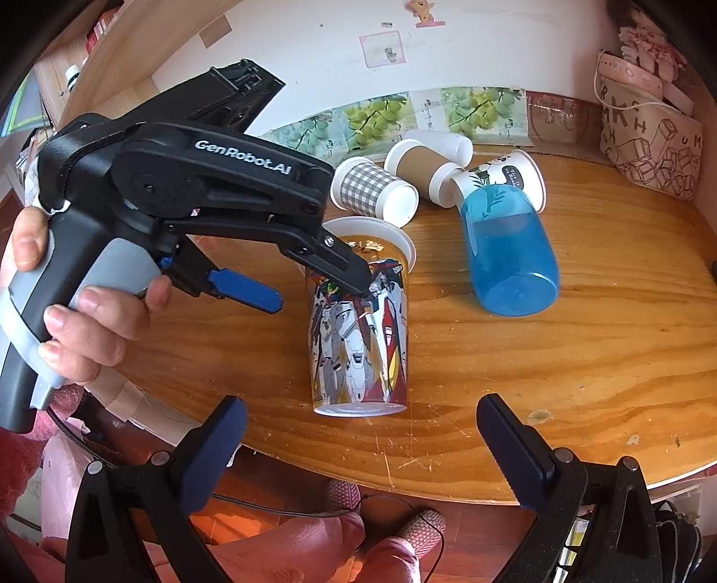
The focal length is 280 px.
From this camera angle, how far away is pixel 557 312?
0.595ft

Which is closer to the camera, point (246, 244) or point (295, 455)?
point (295, 455)

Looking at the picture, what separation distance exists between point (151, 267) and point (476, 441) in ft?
0.668

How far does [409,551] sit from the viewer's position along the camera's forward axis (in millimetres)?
530

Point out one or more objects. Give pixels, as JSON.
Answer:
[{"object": "printed bag", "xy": [649, 148]}]

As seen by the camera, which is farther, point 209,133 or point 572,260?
point 572,260

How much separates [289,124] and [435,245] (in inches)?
18.14

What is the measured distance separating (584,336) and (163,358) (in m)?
0.452

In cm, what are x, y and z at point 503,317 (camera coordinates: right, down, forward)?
(10.9, 0.0, 19.5)

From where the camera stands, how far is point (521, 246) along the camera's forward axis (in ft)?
0.533

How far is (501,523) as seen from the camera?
1.908 ft

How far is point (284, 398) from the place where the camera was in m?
0.211

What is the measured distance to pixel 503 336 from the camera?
0.187 meters

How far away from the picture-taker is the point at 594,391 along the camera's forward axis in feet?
0.450

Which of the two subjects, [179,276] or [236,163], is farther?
[179,276]

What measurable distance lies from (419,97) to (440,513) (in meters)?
1.042

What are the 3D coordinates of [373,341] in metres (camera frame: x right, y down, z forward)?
(0.006, 0.013, 0.143)

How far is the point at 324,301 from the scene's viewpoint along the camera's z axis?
0.506 ft
